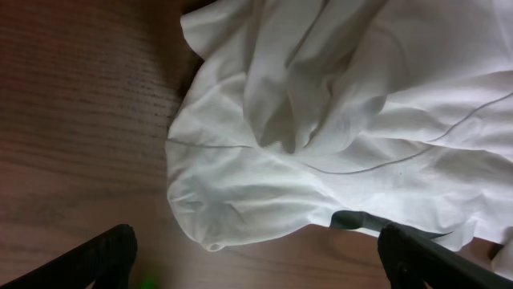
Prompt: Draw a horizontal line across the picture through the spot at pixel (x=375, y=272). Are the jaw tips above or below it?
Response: Above

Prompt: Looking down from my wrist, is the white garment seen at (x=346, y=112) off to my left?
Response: No

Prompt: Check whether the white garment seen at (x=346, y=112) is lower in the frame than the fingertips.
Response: No

